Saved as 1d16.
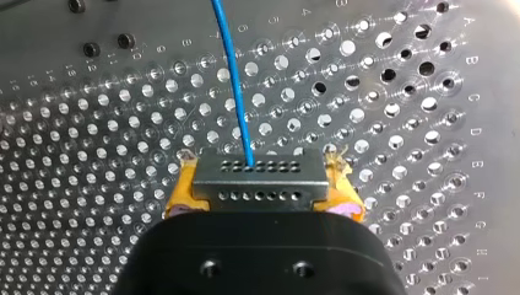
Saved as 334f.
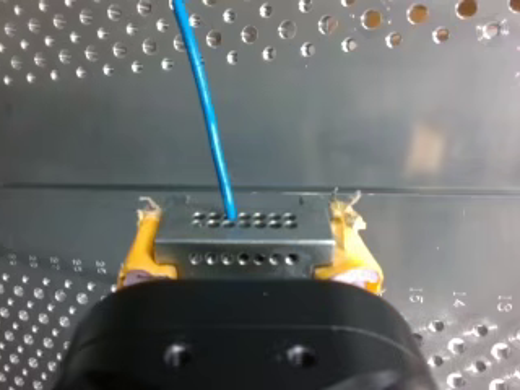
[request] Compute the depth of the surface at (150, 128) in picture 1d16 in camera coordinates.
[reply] It's about 10.9 inches away.
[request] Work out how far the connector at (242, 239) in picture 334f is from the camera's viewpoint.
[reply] I'd say 4.5 inches.
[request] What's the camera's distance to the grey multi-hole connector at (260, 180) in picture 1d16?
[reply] Close to 4.4 inches.
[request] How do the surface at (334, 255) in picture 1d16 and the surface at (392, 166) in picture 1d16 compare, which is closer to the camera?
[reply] The nearer one is the surface at (334, 255) in picture 1d16.
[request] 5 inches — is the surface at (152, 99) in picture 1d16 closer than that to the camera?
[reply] no
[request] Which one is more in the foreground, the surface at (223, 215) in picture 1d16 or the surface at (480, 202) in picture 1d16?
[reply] I'd say the surface at (223, 215) in picture 1d16.
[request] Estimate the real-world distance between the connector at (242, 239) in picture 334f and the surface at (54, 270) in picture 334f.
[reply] Around 10.7 inches.
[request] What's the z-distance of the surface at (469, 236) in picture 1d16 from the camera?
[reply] Looks like 9.3 inches.
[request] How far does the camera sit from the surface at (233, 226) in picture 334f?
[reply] Close to 4.7 inches.
